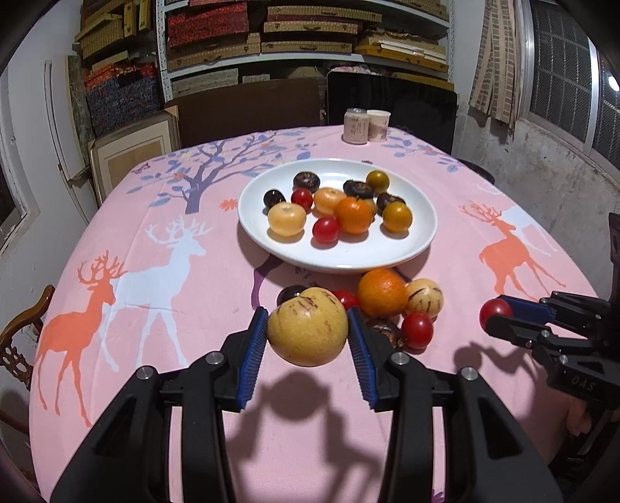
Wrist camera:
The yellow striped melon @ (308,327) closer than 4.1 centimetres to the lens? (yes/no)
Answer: no
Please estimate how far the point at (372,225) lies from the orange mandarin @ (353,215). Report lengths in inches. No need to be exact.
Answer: 2
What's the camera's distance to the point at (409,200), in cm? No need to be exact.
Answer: 33
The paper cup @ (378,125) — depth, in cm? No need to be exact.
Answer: 54
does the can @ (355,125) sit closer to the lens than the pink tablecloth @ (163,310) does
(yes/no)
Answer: no
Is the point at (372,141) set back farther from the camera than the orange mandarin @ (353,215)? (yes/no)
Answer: yes
